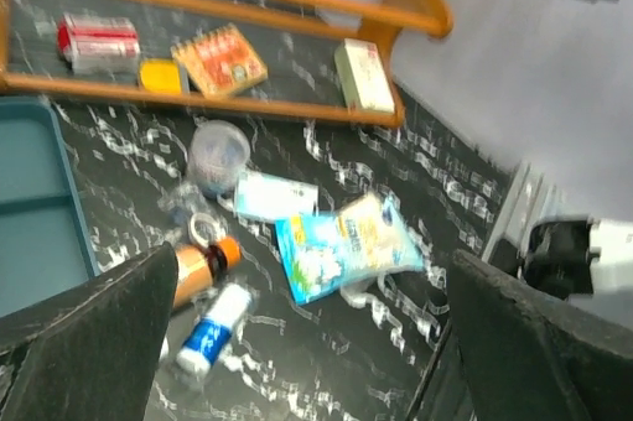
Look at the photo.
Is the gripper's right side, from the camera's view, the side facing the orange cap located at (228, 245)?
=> no
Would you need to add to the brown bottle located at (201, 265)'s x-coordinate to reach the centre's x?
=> yes
